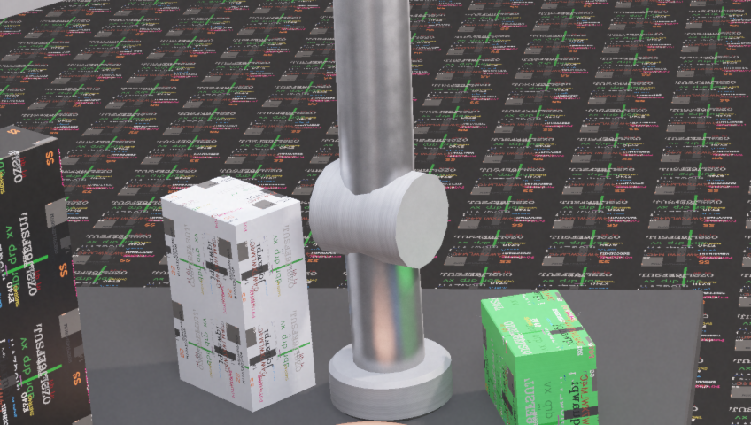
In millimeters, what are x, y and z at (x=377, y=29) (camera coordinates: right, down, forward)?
(2, -137, 1831)

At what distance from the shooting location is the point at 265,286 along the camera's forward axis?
1.931 m

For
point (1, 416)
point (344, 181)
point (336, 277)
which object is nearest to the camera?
point (1, 416)

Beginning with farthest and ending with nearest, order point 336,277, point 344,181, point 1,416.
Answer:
point 336,277, point 344,181, point 1,416

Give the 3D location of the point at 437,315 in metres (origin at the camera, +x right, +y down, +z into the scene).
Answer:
(0.053, 0.089, 2.110)

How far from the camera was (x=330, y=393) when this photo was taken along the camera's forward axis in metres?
1.954

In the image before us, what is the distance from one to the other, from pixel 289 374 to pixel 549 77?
2.804 meters

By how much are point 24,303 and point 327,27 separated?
3.411 m

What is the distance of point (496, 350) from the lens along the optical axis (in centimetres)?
189.9

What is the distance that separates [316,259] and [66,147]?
79.0 cm

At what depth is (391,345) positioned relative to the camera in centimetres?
191.6

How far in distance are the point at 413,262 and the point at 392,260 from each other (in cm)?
1.6

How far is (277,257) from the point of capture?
76.10 inches

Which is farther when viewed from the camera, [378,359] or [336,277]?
[336,277]

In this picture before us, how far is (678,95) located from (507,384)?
2.753m

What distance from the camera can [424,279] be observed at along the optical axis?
382.1 centimetres

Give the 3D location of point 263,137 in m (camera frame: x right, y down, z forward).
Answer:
(-0.206, -0.138, 4.502)

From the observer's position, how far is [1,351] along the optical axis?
1743mm

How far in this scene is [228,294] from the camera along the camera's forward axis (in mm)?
1931

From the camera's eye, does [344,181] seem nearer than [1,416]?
No

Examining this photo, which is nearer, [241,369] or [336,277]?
[241,369]

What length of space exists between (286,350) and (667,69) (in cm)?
284.9

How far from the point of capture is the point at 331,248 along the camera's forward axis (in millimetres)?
1908
